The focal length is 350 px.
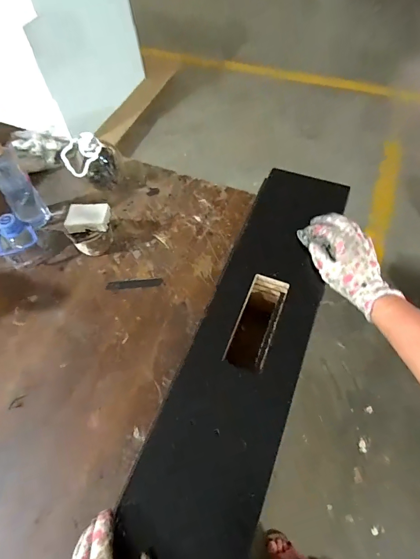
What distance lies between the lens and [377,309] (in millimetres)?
441

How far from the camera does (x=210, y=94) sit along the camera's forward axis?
87.27 inches

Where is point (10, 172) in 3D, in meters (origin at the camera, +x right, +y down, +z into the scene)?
(-0.336, -0.181, 0.596)

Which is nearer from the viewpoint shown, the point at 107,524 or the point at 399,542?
the point at 107,524

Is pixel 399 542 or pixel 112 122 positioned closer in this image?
pixel 399 542

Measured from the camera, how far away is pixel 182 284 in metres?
0.617

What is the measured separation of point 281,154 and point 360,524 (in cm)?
209.0

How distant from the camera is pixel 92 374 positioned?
54.1 centimetres

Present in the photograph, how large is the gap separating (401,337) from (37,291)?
568 mm

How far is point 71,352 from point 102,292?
11.3cm

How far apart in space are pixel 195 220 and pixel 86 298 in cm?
25.2

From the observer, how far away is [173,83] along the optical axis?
6.986 ft

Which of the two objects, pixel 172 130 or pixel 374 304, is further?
pixel 172 130

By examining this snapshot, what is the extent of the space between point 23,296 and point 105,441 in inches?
11.50

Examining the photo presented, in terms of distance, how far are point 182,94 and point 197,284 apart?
1934 mm

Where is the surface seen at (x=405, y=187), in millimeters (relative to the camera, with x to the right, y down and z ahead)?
(955, -450, 1727)

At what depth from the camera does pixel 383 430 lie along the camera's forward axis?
119.8 cm

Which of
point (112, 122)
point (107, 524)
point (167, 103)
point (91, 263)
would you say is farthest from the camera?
point (167, 103)

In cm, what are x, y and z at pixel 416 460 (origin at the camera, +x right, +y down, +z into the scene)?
(65.9, 57.9, 112.8)

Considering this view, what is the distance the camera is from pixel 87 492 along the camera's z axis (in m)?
0.454

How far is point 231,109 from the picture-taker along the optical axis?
2.287 metres

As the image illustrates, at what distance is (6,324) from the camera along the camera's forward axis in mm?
586

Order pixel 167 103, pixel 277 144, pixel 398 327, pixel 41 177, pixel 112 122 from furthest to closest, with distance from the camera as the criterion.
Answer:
pixel 277 144, pixel 167 103, pixel 112 122, pixel 41 177, pixel 398 327
